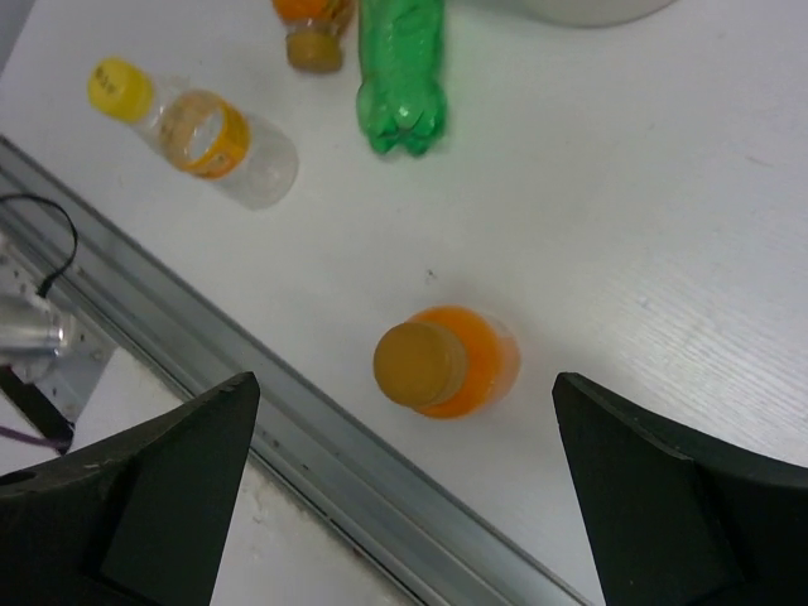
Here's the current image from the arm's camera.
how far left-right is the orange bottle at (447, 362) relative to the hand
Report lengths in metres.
right by 0.02m
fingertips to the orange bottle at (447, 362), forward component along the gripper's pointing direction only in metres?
about 0.04m
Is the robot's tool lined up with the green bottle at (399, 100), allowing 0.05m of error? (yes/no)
yes
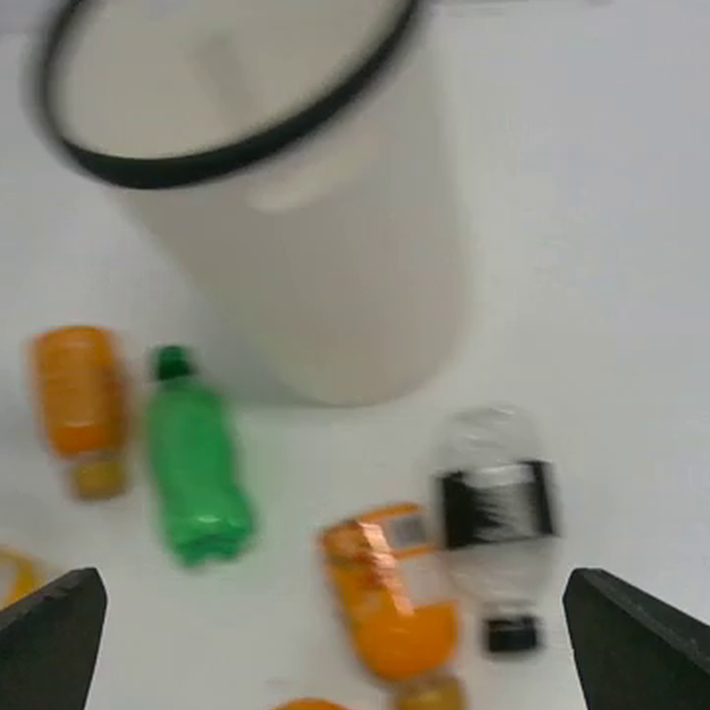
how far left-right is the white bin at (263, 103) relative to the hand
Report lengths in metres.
left by 0.04m
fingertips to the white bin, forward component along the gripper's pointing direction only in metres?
about 0.41m
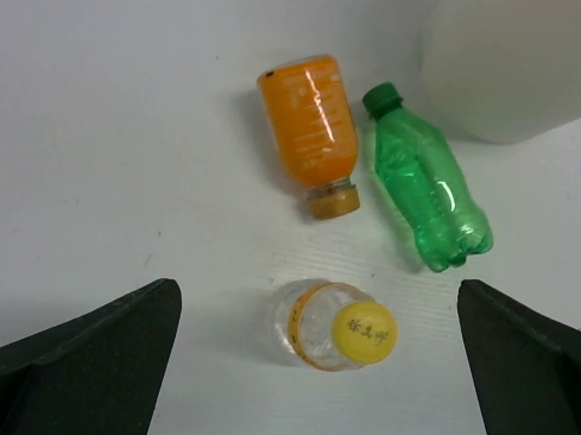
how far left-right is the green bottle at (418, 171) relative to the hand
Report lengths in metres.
right by 0.07m
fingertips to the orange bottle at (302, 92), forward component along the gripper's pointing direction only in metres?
about 0.21m
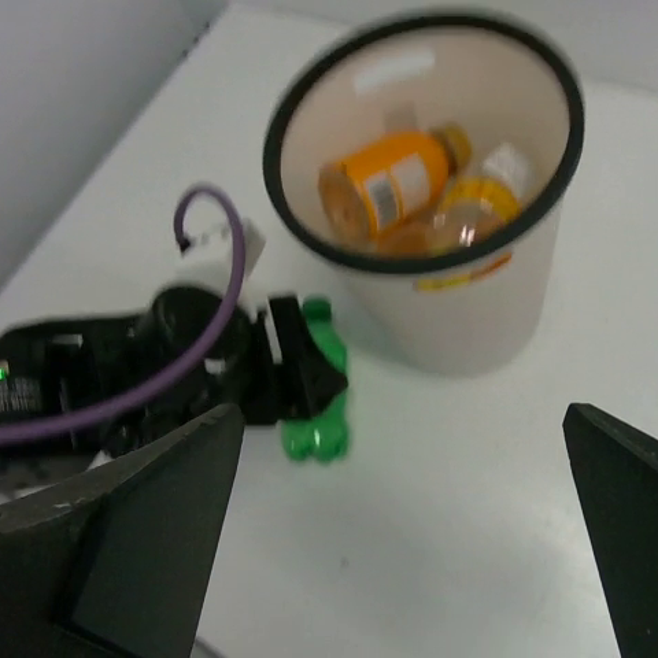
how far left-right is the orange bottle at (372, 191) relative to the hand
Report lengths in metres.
left by 0.02m
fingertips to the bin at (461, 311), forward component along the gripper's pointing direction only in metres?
about 0.17m
